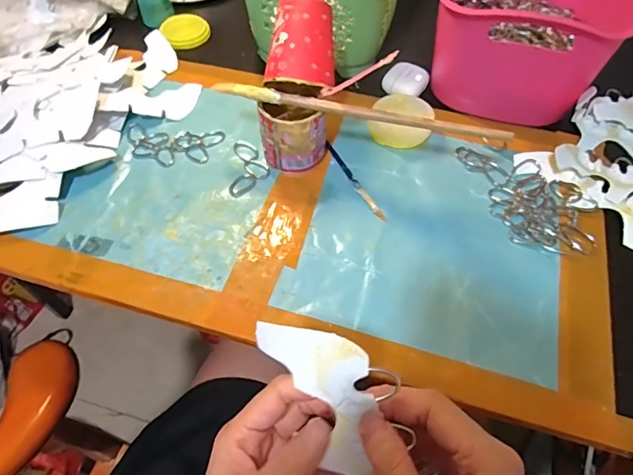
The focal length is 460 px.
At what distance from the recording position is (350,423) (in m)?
0.251

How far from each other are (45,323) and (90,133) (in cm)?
90.5

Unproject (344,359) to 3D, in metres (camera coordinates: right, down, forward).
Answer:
(0.015, 0.066, 0.248)

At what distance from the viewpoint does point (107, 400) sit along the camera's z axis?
1.096 m

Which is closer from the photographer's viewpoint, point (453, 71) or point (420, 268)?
point (420, 268)

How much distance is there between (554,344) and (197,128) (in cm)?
40.7

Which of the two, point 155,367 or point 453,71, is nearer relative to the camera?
point 453,71

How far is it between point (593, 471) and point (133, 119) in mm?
643

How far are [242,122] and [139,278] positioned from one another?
8.03 inches

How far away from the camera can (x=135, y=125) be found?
0.502m

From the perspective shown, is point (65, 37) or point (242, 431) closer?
point (242, 431)

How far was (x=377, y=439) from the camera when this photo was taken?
9.49 inches

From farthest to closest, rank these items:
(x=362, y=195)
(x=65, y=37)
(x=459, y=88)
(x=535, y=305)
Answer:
(x=65, y=37)
(x=459, y=88)
(x=362, y=195)
(x=535, y=305)

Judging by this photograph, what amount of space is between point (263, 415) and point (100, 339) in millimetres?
1056

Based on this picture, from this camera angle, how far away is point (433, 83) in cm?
51.9

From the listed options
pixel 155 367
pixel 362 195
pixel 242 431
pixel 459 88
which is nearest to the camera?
pixel 242 431

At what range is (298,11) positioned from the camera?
15.90 inches

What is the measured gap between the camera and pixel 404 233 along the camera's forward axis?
1.411ft

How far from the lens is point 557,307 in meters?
0.391

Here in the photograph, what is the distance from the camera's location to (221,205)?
1.474 feet

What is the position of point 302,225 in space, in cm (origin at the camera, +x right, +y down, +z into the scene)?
(-1.4, -1.1, 43.7)

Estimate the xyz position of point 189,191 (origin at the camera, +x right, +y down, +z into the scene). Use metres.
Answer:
(-0.126, -0.046, 0.458)

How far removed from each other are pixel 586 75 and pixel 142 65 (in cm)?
48.1
